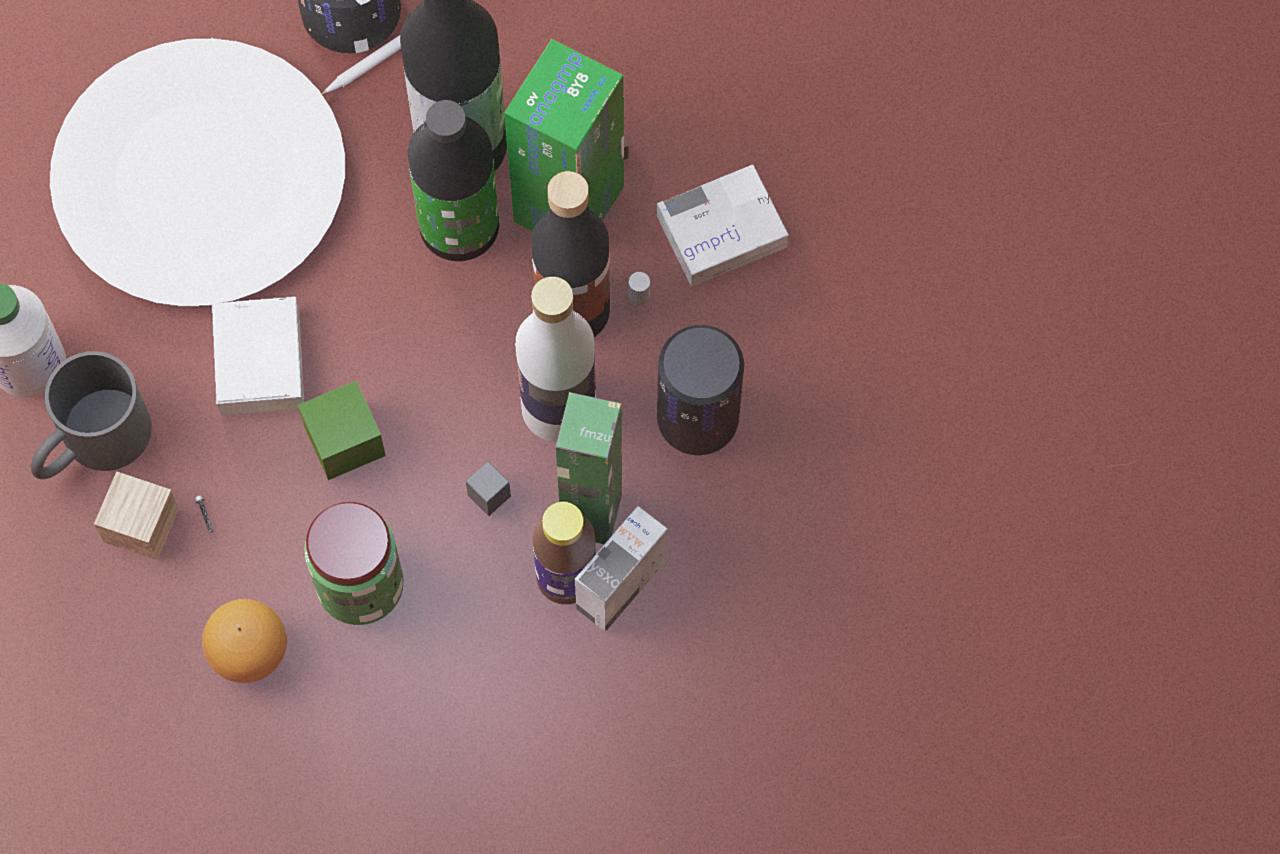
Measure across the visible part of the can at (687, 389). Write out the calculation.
True span ≈ 6.3 cm
Edges: (658, 388), (741, 391)
Span in pixels = √((741 − 658)² + (391 − 388)²) = 83 px
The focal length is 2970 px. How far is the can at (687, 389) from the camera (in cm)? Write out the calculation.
Depth = focal length × true span ÷ span in pixels = 2970 × 6.3 ÷ 83 = 225.4 cm
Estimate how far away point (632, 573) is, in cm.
226.8
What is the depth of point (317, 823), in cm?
227.3
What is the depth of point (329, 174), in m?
2.45
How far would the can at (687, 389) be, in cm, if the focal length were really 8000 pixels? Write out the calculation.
Depth = focal length × true span ÷ span in pixels = 8000 × 6.3 ÷ 83 = 607.2 cm
